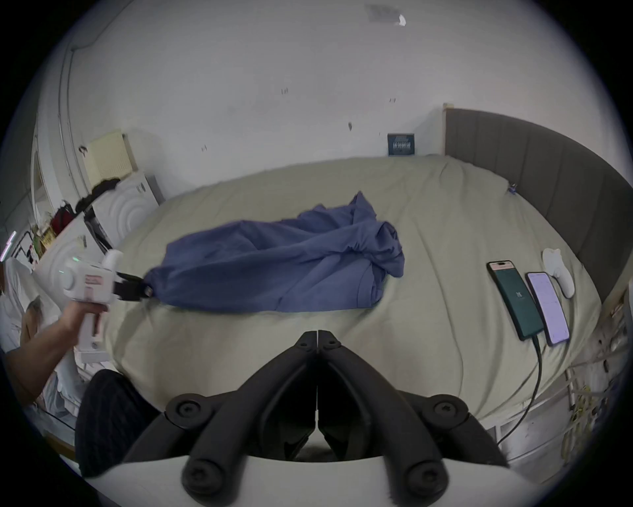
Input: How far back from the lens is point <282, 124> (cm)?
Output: The camera is 93.8 cm from point <282, 124>.
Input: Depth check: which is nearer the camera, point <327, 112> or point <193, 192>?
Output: Point <327, 112> is closer.
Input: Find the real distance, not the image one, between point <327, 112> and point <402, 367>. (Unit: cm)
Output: About 118.0 cm, straight-line.
